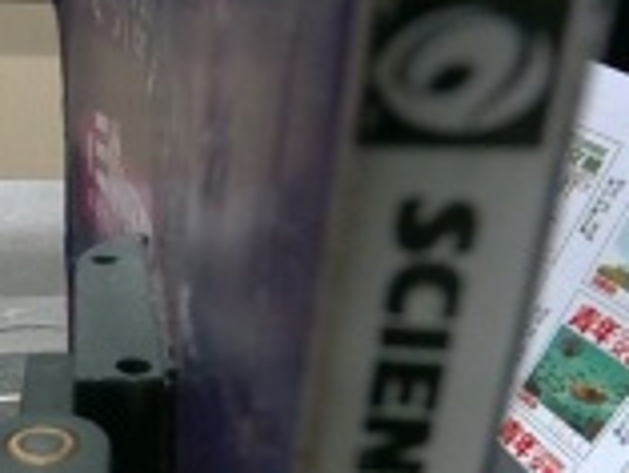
The camera sees pixel (466, 86) at a depth of 3.9 centimetres.
From the viewpoint of this photo, pixel (594, 386) is 23.1 centimetres away.
In camera coordinates, pixel (30, 234) has a depth of 198.7 centimetres.
The depth of pixel (334, 250) is 4.1 centimetres.
Seen from the camera, pixel (58, 166) lies at a depth of 146.7 centimetres.
